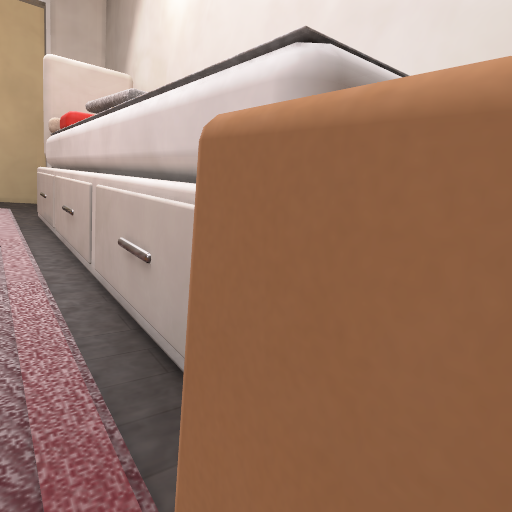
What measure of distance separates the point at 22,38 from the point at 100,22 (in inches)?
33.54

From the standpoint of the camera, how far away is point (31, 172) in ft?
13.28

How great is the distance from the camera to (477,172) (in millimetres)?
75

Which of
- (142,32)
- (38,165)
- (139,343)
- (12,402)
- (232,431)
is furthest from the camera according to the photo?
(38,165)

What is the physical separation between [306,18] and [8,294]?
1.62 meters

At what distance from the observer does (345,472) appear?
0.11 meters

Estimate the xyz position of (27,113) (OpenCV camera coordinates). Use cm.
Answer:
(-248.6, -155.0, 391.5)

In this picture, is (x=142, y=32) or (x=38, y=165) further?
(x=38, y=165)

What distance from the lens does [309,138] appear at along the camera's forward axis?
11.4cm

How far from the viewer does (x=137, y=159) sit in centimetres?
115.2

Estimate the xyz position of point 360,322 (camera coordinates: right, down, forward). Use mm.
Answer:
(29, 19, 101)

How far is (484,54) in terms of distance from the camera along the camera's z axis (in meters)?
1.04

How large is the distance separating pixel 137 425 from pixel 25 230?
2.24m

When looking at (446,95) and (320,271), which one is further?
(320,271)

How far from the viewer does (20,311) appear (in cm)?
102.8

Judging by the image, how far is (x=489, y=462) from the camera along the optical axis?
2.96 inches

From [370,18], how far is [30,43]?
3984 millimetres

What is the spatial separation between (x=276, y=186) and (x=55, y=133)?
10.377 ft

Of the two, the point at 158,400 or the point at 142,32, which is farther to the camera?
the point at 142,32

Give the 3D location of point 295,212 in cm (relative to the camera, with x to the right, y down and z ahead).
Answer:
(1.3, -1.5, 12.0)

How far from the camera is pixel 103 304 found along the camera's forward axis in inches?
46.68

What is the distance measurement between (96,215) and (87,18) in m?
3.91

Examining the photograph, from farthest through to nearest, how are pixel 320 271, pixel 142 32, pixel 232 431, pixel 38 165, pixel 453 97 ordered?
pixel 38 165 → pixel 142 32 → pixel 232 431 → pixel 320 271 → pixel 453 97
